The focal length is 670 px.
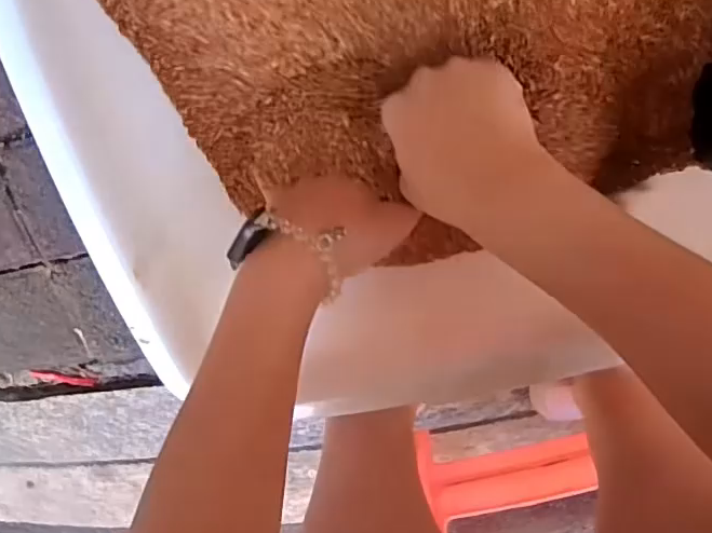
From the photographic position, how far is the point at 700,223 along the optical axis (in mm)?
368

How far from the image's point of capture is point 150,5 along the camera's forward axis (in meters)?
0.338

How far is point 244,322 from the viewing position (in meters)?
0.331

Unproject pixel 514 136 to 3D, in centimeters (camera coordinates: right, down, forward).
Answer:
(7.7, -6.3, 31.2)

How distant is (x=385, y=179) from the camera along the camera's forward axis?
1.256 ft

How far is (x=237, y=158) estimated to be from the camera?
0.432 metres

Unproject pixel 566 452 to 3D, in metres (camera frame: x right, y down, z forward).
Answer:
(0.223, 0.203, 0.672)

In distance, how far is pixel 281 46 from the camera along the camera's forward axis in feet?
1.224

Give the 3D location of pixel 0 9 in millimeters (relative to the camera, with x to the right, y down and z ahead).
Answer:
(-173, -119, 270)

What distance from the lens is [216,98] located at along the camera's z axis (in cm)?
40.1

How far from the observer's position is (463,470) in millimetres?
716

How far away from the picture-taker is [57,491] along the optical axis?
3.136 ft
